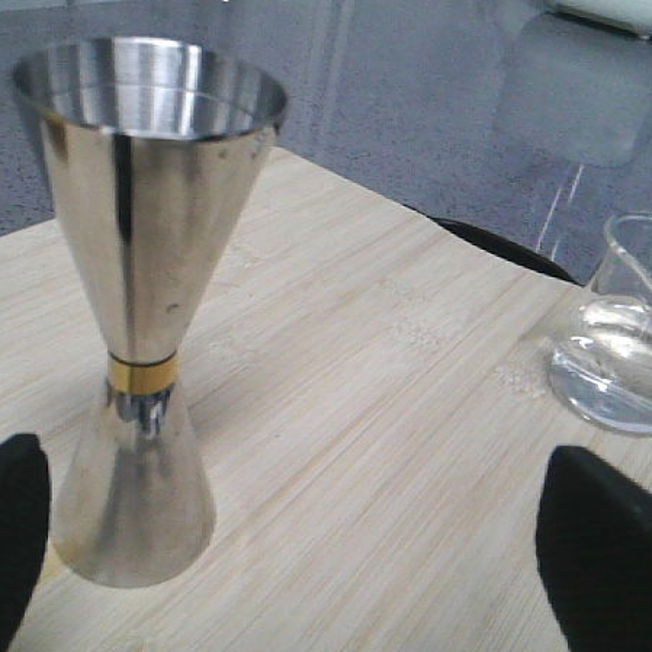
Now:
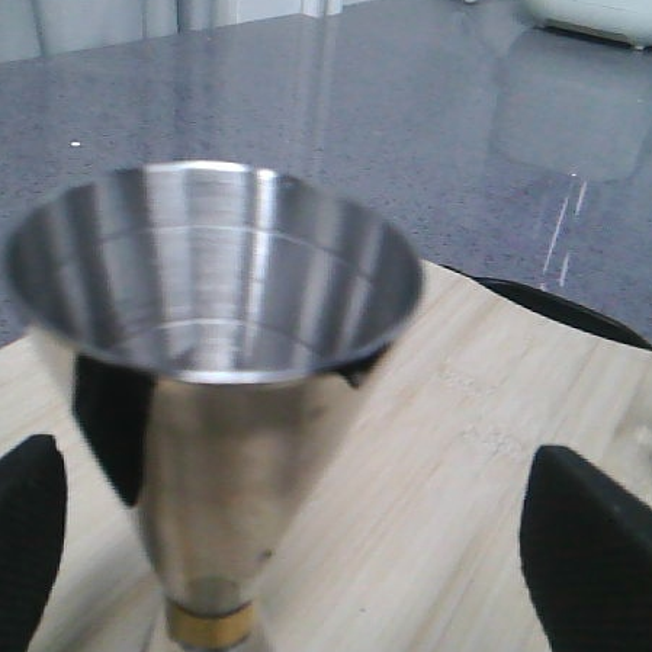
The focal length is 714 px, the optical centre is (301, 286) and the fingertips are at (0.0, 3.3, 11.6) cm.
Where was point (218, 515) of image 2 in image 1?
[138, 259]
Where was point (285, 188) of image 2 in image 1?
[205, 60]
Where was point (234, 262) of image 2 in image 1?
[169, 114]
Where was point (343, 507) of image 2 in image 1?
[276, 369]
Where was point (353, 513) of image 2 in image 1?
[284, 374]
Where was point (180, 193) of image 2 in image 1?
[135, 61]
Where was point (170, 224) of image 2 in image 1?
[127, 82]
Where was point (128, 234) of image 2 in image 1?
[98, 85]
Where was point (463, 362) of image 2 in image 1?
[403, 278]
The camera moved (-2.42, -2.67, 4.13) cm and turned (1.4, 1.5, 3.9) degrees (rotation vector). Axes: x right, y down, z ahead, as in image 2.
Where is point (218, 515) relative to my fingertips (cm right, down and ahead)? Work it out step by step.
In image 1: (138, 259)
Lens distortion: small
Without the rotation = (138, 259) rotated by (-1.4, -1.5, -3.9) degrees = (117, 288)
Shift in y = 288 − 515 = -227 px
Pixels from centre = 288 − 286 = 2 px
Depth = (focal length × move down − pixels from centre × move ahead) / shift = (714 × (-2.67) − 2 × 4.13) / (-227) = (-1906.38 − 8.26) / (-227) = -1914.64 / (-227) = 8.4 cm
Right of the camera = (x − centre x) × depth / focal length = (218 − 301) × 8.4 / 714 = -1.0 cm
Down from the camera = (y − centre y) × depth / focal length = (515 − 286) × 8.4 / 714 = 2.7 cm
From the fingertips = (right, down, depth) − fingertips = (-1.0, 2.7, 8.4) − (0.0, 3.3, 11.6) = (-1.0, -0.6, -3.2) cm
Between the fingers? maybe
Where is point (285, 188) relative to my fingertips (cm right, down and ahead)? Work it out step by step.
In image 1: (205, 60)
Lens distortion: small
Without the rotation = (205, 60) rotated by (-1.4, -1.5, -3.9) degrees = (172, 86)
Shift in x = 172 − 285 = -113 px
Pixels from centre = 172 − 301 = -129 px
Depth = (focal length × move right − pixels from centre × move ahead) / shift = (714 × (-2.42) − (-129) × 4.13) / (-113) = (-1727.88 − (-532.77)) / (-113) = -1195.11 / (-113) = 10.6 cm
Right of the camera = (x − centre x) × depth / focal length = (285 − 301) × 10.6 / 714 = -0.2 cm
Down from the camera = (y − centre y) × depth / focal length = (188 − 286) × 10.6 / 714 = -1.5 cm
From the fingertips = (right, down, depth) − fingertips = (-0.2, -1.5, 10.6) − (0.0, 3.3, 11.6) = (-0.2, -4.8, -1.0) cm
Between the fingers? no
